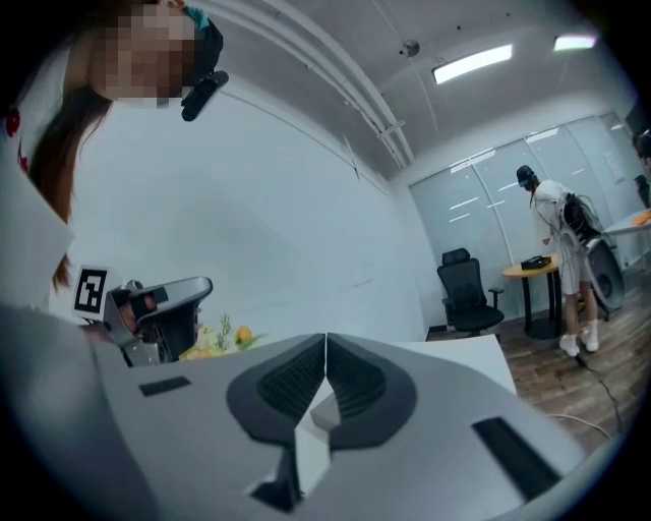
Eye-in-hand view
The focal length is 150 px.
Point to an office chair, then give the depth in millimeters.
<465, 290>, 1344 mm

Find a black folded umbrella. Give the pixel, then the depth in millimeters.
I can't spot any black folded umbrella.

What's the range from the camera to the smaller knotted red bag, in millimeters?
I don't see a smaller knotted red bag.

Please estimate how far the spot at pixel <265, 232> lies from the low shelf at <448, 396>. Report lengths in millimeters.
I'd need a view that shows the low shelf, and this one doesn't.

